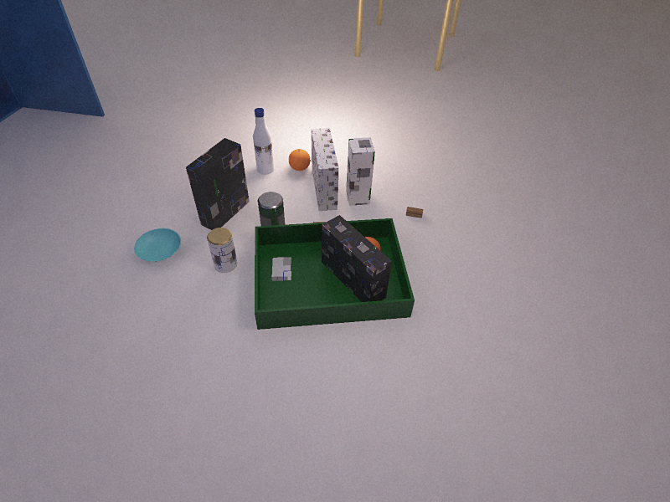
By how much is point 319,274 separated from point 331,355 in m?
0.255

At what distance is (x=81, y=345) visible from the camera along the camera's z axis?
46.23 inches

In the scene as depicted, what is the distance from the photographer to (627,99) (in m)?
2.027

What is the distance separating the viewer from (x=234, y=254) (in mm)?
1321

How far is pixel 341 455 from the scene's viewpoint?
1010 millimetres

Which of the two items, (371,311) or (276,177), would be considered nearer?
(371,311)

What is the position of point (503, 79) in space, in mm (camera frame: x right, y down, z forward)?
(754, -769, 2123)

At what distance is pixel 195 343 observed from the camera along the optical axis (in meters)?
1.185

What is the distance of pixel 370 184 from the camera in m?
1.482

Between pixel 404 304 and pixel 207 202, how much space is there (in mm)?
626

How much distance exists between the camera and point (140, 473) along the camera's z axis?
0.978m

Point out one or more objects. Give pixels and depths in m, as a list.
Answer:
- box (219, 183): 1.361 m
- bottle (262, 144): 1.544 m
- can (222, 249): 1.265 m

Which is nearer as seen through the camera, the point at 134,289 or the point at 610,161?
the point at 134,289

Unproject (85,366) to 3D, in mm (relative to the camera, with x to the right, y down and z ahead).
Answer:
(-597, 276, 1138)

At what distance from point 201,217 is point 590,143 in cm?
145.1

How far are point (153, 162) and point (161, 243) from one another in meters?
0.411

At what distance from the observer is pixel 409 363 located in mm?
1160

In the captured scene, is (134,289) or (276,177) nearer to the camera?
(134,289)
